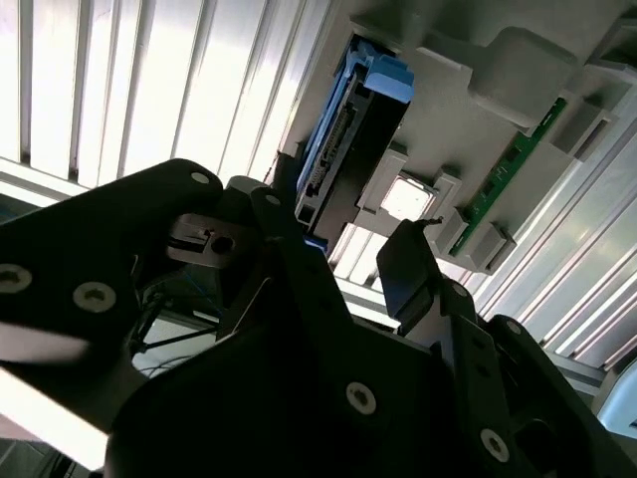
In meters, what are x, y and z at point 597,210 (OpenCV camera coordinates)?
(0.232, -0.022, 0.323)

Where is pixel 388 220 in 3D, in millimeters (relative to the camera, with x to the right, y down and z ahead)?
(60, -14, 330)

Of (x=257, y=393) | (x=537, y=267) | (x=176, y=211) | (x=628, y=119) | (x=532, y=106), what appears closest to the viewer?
(x=257, y=393)

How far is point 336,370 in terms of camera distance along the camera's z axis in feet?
0.22

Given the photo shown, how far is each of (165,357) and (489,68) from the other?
4.961 ft

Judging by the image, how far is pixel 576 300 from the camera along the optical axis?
1.218 ft

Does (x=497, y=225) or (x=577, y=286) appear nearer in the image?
(x=497, y=225)

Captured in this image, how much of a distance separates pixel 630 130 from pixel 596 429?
288 millimetres

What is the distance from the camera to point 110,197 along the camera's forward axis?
0.09 metres

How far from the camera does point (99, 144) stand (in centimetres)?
31.8

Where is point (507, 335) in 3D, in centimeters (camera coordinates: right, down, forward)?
(5.5, 2.8, 11.3)

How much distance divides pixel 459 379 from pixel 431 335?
2.5 centimetres

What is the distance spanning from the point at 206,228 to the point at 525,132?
24.9 cm

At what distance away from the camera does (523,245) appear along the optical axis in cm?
34.3

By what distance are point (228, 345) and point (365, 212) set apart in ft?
0.84

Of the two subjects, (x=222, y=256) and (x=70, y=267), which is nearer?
(x=70, y=267)

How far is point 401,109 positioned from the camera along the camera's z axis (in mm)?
142

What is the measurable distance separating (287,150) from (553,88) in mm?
198

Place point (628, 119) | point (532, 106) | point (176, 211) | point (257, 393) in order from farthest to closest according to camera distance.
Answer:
point (628, 119)
point (532, 106)
point (176, 211)
point (257, 393)

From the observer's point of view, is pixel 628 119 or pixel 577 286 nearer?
pixel 628 119

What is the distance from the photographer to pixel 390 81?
0.13 m

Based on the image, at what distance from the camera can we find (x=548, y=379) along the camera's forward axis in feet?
0.33

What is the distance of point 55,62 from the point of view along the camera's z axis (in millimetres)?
286
